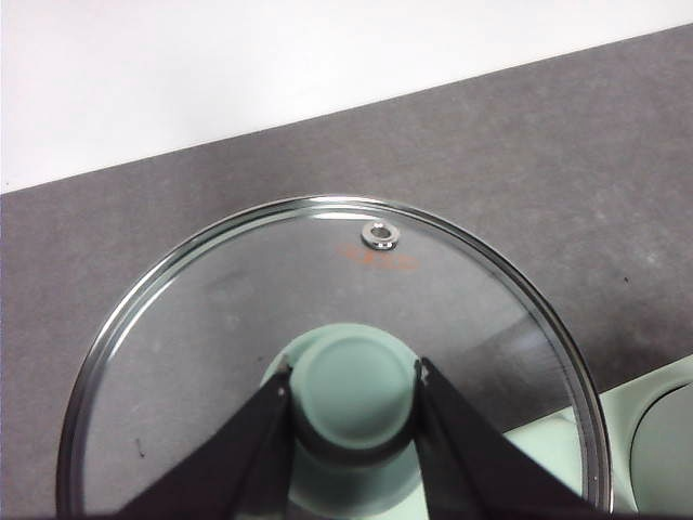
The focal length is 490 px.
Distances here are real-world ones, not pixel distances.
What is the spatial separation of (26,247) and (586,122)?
596 millimetres

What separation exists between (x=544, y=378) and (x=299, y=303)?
0.275 m

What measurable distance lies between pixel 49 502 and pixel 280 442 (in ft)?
1.179

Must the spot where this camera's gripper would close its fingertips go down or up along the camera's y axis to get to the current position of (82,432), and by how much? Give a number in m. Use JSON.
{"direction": "down", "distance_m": 0.020}

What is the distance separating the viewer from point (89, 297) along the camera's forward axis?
1.421 ft

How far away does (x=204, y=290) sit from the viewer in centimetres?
17.1

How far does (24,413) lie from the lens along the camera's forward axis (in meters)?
0.385

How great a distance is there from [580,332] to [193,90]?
16.47 inches

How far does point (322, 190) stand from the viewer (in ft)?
1.647

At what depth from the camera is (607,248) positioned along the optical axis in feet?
1.604

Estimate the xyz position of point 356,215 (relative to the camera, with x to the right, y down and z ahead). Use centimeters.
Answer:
(0.1, -1.6, 17.7)

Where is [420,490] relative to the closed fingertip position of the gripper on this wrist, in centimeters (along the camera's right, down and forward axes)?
(1.6, 2.8, 0.1)

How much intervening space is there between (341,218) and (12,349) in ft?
1.224

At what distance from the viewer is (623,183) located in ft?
1.731

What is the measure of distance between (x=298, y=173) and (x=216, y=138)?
0.098 m

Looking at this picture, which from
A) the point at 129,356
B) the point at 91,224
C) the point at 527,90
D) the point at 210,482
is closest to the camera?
the point at 210,482

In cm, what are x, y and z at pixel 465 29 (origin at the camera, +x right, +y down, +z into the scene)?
(11.7, -24.4, 52.2)

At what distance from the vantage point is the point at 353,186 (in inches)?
19.95

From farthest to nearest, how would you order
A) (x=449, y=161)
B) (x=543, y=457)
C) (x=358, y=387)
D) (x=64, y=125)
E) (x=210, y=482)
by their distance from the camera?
(x=449, y=161), (x=64, y=125), (x=543, y=457), (x=358, y=387), (x=210, y=482)

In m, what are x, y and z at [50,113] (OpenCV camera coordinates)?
(-0.260, -0.126, 0.422)

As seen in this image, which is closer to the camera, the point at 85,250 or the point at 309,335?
the point at 309,335

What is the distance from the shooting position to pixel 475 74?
59.1cm

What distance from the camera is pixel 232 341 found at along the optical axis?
18.1 cm

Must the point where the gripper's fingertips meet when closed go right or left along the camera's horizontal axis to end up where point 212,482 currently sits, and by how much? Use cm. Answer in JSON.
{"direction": "left", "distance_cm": 2.2}

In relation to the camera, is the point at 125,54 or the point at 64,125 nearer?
the point at 125,54

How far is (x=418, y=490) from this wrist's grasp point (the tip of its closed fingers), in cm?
3.2
